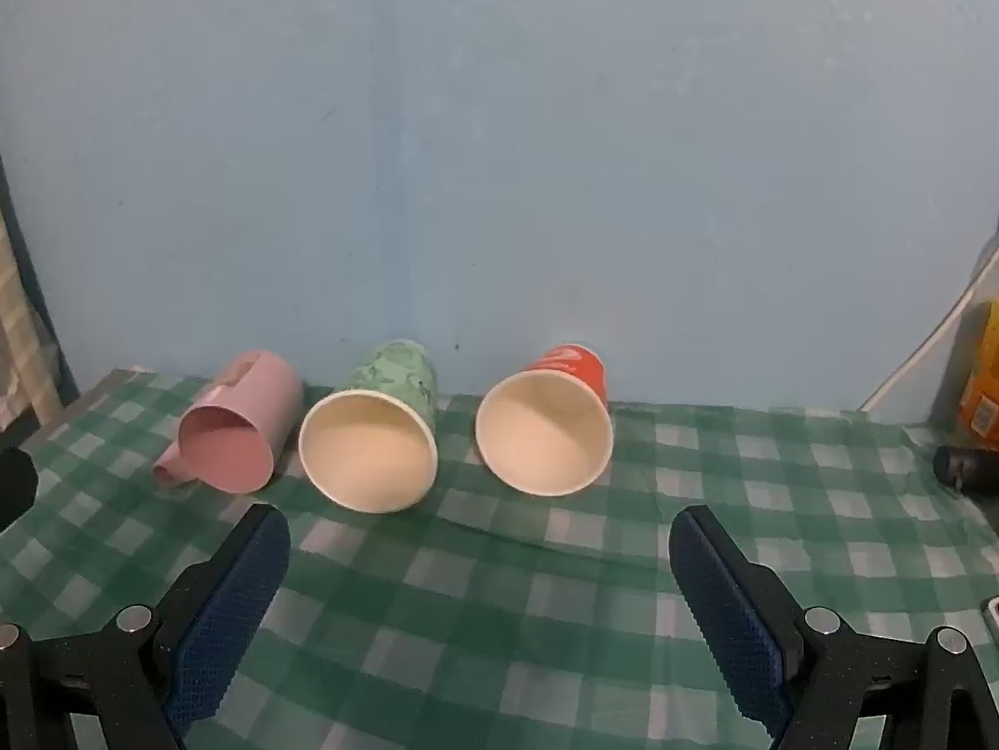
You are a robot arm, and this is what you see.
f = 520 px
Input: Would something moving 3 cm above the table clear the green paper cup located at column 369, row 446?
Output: No.
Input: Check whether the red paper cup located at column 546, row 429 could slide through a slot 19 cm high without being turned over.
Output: Yes.
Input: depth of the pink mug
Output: Roughly 36 cm.
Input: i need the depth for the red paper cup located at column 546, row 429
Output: Roughly 39 cm.
